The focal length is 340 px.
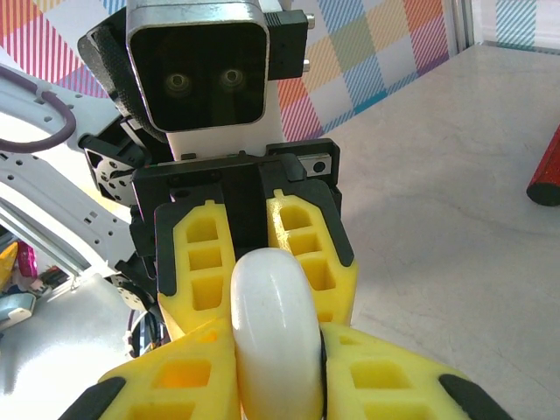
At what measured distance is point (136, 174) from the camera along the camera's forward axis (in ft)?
0.457

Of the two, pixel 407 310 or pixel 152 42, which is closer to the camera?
pixel 152 42

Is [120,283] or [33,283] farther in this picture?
[33,283]

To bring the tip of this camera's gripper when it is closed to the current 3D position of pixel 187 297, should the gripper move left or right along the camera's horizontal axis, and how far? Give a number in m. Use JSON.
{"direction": "left", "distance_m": 0.029}

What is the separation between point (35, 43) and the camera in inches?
21.39

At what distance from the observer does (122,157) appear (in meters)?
0.244

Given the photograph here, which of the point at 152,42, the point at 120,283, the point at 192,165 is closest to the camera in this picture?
the point at 152,42

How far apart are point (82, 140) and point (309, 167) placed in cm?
18.3

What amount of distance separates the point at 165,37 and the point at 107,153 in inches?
6.74

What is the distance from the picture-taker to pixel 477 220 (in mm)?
428

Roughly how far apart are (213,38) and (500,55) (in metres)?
0.775

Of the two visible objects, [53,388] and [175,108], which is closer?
[175,108]

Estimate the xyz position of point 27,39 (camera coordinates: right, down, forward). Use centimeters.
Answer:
(-39.3, -27.1, 53.9)

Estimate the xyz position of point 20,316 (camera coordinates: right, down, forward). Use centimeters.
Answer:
(-54.0, 22.3, 72.1)

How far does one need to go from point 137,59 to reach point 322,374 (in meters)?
0.099

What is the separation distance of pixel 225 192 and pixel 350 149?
1.814 ft

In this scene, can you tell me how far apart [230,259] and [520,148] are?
52.5 centimetres

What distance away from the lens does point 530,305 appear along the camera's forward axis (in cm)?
33.4

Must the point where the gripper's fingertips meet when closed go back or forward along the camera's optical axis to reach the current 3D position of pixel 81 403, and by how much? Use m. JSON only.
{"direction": "back", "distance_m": 0.037}

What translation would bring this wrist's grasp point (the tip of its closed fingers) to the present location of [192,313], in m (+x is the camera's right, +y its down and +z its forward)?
(-0.026, -0.004, 0.010)

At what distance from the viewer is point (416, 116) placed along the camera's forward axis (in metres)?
0.645

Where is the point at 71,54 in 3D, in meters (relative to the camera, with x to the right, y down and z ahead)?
(-0.337, -0.258, 0.561)

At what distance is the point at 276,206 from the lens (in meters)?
0.128

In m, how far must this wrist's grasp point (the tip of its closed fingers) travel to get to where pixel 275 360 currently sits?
0.023

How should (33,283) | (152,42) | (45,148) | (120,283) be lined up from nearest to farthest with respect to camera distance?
1. (152,42)
2. (45,148)
3. (120,283)
4. (33,283)

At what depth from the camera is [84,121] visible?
260 millimetres

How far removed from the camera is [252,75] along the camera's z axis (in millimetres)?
115
